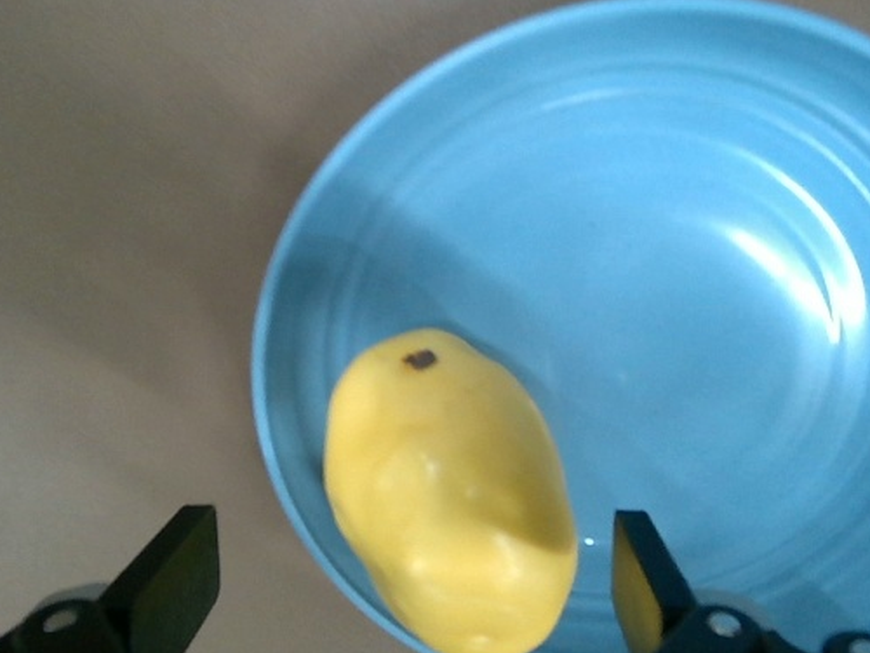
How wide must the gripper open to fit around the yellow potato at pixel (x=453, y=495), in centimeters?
Approximately 5.3 centimeters.

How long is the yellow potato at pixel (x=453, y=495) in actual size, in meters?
It's about 0.081 meters long.

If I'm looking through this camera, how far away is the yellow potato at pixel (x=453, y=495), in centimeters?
It's 14.1 centimeters away.

